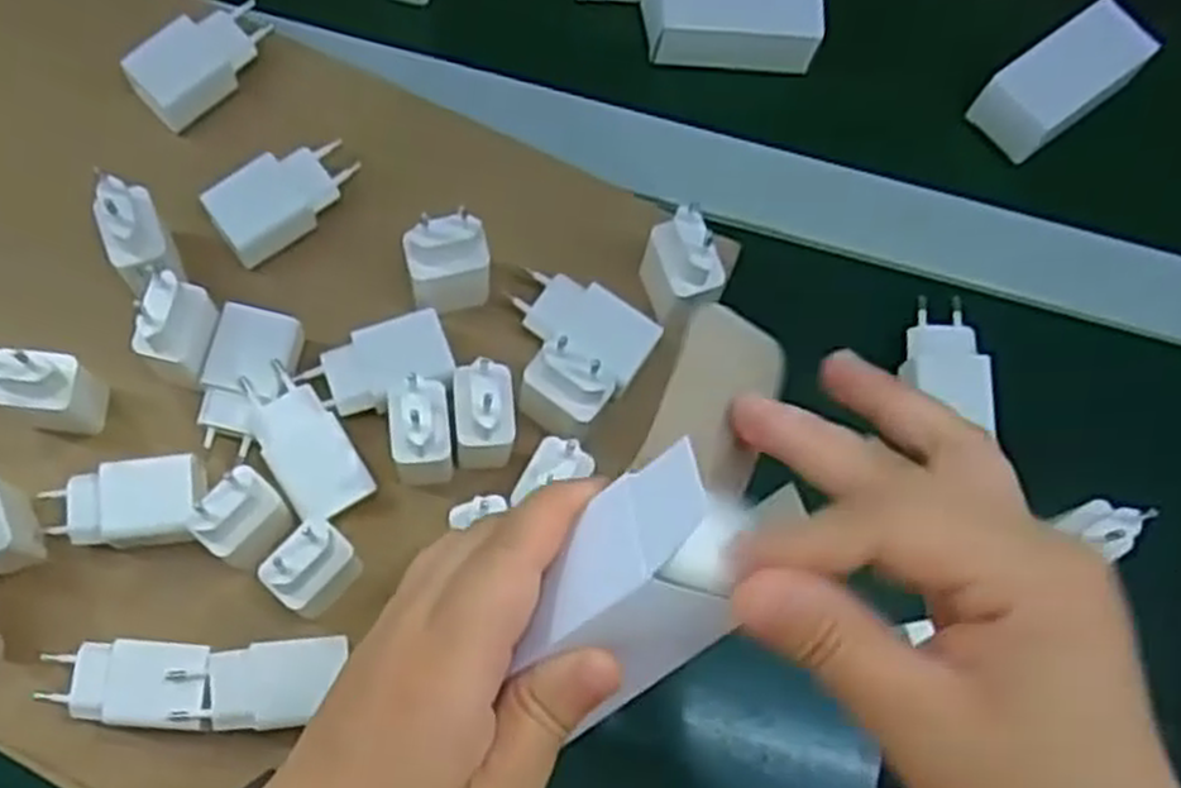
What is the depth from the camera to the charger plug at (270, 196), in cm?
51.9
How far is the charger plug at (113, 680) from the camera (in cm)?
46.3
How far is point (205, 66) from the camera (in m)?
0.522
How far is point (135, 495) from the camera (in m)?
0.468
